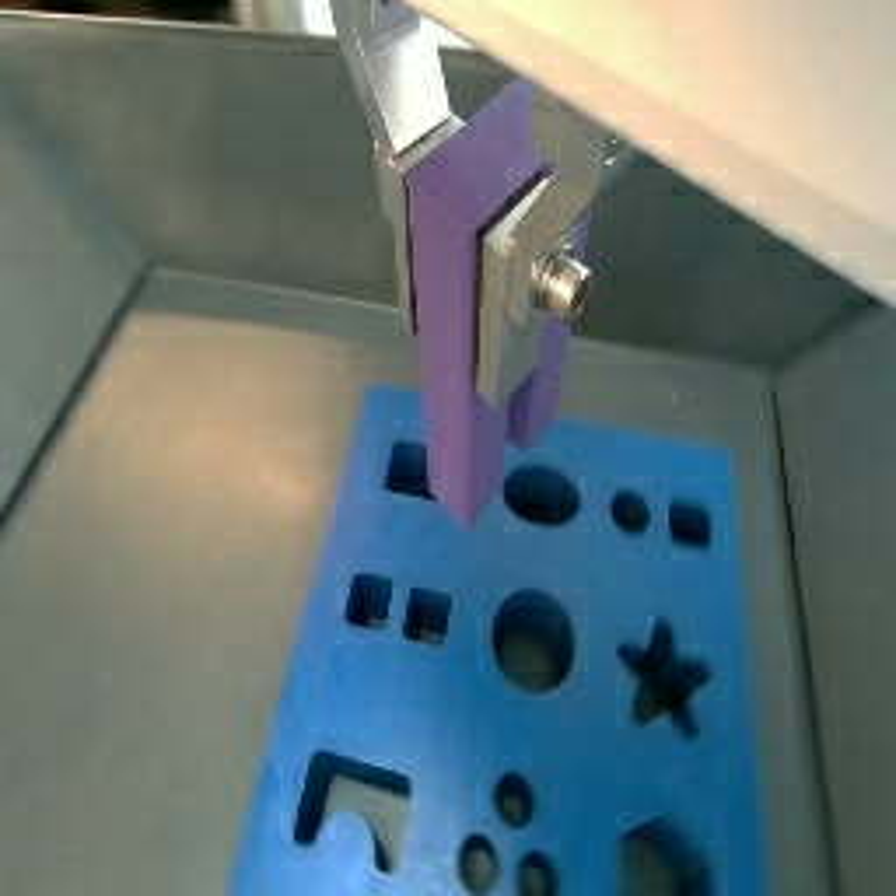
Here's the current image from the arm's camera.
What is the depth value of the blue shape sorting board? 12 inches
